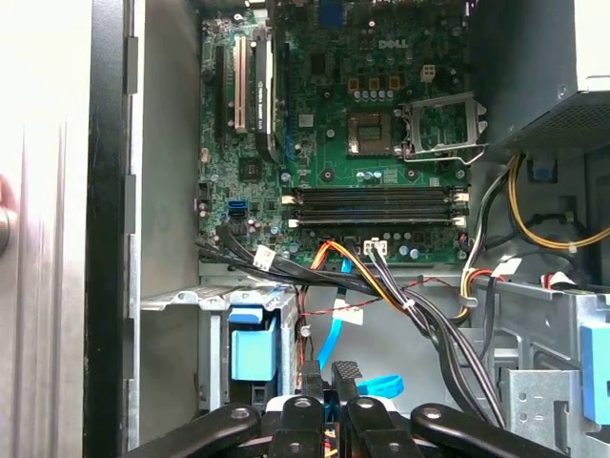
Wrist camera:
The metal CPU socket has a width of 38 millimetres.
